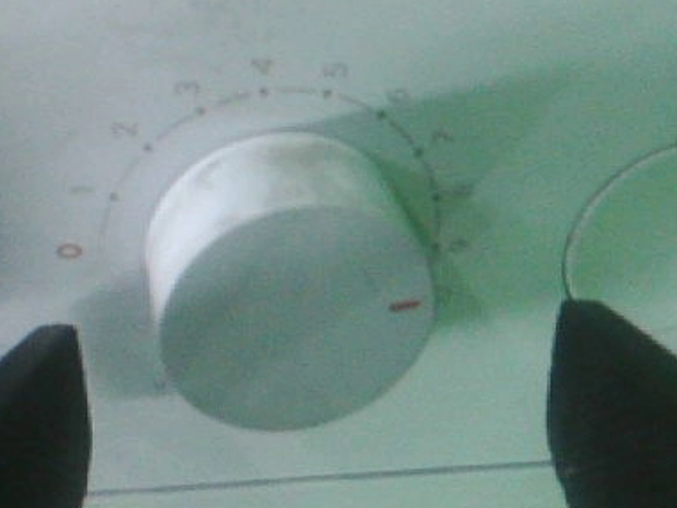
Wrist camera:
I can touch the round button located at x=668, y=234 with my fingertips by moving 56 millimetres right, 12 millimetres up and 19 millimetres forward.
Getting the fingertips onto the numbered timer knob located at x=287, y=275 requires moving 1 millimetre left, 19 millimetres up and 6 millimetres back.
